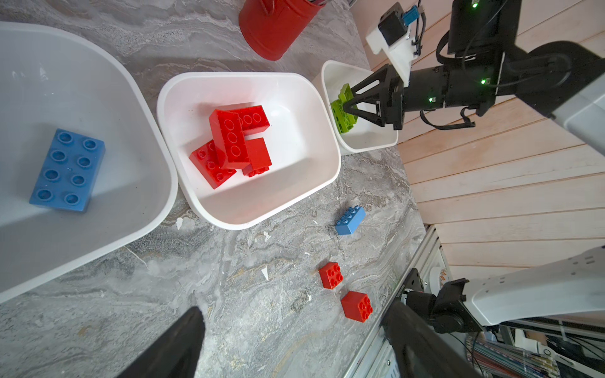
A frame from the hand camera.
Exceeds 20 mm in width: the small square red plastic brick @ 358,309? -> yep
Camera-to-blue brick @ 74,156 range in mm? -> 185
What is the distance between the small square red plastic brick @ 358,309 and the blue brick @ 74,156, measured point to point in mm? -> 401
